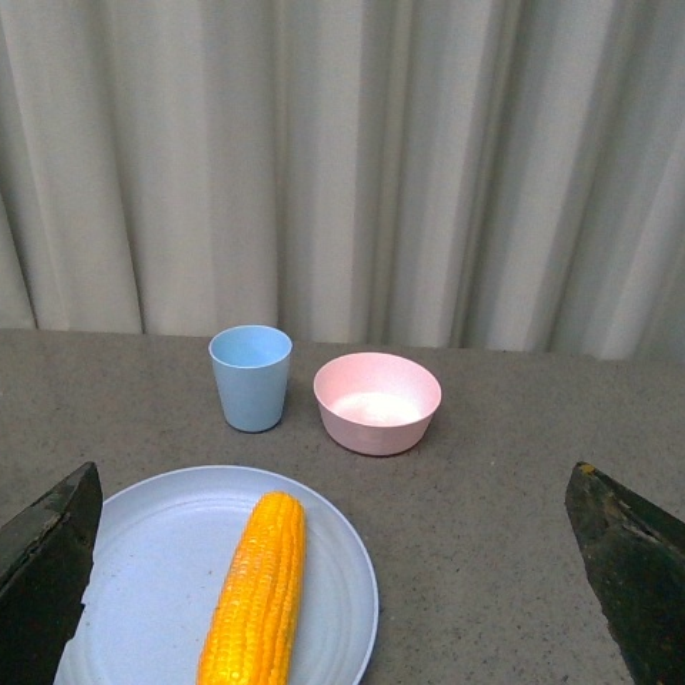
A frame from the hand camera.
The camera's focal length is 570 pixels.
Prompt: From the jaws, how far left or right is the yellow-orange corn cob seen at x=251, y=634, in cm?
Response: Approximately 2.2 centimetres left.

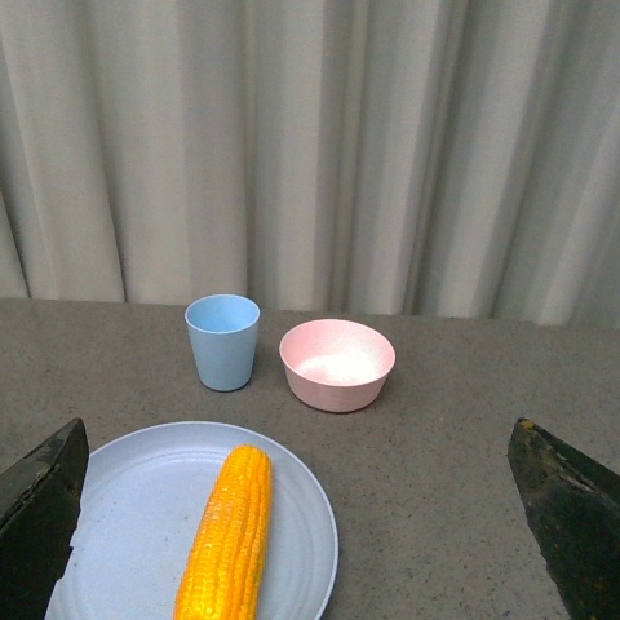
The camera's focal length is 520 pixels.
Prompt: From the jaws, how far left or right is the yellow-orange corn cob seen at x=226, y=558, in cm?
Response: Approximately 2.1 centimetres left.

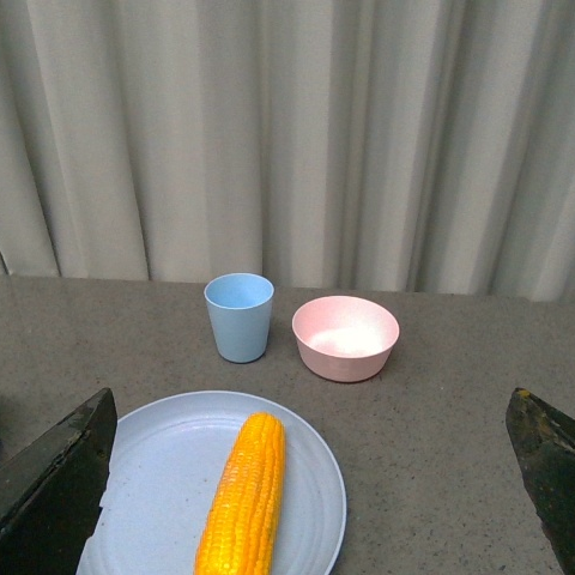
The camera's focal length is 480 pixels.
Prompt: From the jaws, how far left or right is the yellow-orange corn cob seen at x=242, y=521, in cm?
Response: Approximately 2.2 centimetres left.

